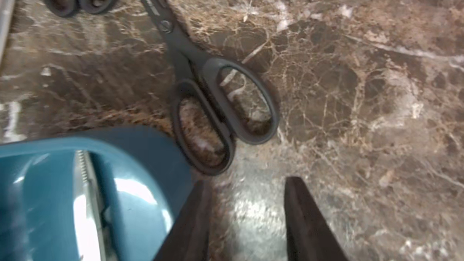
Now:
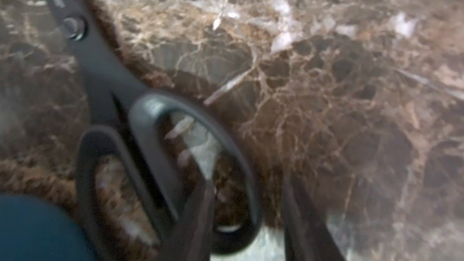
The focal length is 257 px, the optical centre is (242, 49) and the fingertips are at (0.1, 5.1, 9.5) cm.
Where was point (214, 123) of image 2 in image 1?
[249, 72]
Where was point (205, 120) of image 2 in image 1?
[245, 71]
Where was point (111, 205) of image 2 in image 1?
[188, 130]
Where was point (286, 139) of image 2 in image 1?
[288, 79]
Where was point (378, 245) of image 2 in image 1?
[344, 134]
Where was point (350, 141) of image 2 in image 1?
[323, 77]
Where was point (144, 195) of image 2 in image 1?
[213, 116]
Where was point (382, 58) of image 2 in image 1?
[336, 29]
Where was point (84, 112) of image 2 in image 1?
[170, 76]
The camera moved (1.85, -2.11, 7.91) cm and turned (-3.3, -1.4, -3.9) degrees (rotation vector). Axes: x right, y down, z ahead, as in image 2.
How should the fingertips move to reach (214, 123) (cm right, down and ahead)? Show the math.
In image 1: (249, 72)
Lens distortion: small
Without the rotation = (249, 72) rotated by (3.3, 1.4, 3.9) degrees = (254, 58)
Disparity in y = 58 − 123 = -65 px
Pixels from centre = 58 − 49 = 9 px
Depth = (focal length × move down − pixels from centre × move ahead) / disparity = (257 × (-2.11) − 9 × 7.91) / (-65) = (-542.27 − 71.19) / (-65) = -613.46 / (-65) = 9.4 cm
Right of the camera ≈ -1.0 cm
Down from the camera ≈ 2.5 cm
Offset = (right, down, depth) − fingertips = (-1.0, 2.5, 9.4) − (0.1, 5.1, 9.5) = (-1.1, -2.6, -0.1) cm
Between the fingers? no
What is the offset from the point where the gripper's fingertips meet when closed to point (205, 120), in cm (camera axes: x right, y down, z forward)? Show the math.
In image 1: (245, 71)
Lens distortion: small
Without the rotation = (245, 71) rotated by (3.3, 1.4, 3.9) degrees = (250, 57)
Disparity in y = 57 − 120 = -63 px
Pixels from centre = 57 − 49 = 8 px
Depth = (focal length × move down − pixels from centre × move ahead) / disparity = (257 × (-2.11) − 8 × 7.91) / (-63) = (-542.27 − 63.28) / (-63) = -605.55 / (-63) = 9.6 cm
Right of the camera ≈ -1.4 cm
Down from the camera ≈ 2.5 cm
Offset = (right, down, depth) − fingertips = (-1.4, 2.5, 9.6) − (0.1, 5.1, 9.5) = (-1.5, -2.6, 0.1) cm
Between the fingers? no
